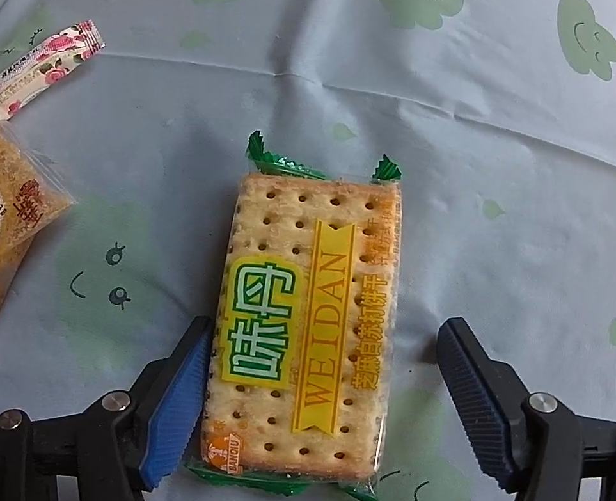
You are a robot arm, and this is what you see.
What's the depth of the point at column 513, row 357 in this frame?

11.4 cm

Tell me whether the pink floral bar at column 31, row 78 is closer to the camera than the green-and-yellow cracker pack at column 312, row 321. True or false?

false

Which of the point at column 168, row 418 and the point at column 144, row 36 is at the greater distance from the camera?

the point at column 144, row 36

How much farther away does the point at column 77, row 14 sit than the point at column 601, row 150?

2.3 cm

Which is at less depth: the point at column 38, row 274 or the point at column 446, row 15?

the point at column 38, row 274

How far off is the pink floral bar at column 31, row 78 from the green-and-yellow cracker pack at column 312, row 321?

15.9 cm

What is the direct line distance between the point at column 446, row 15 and the point at column 601, row 150?

9.2 cm

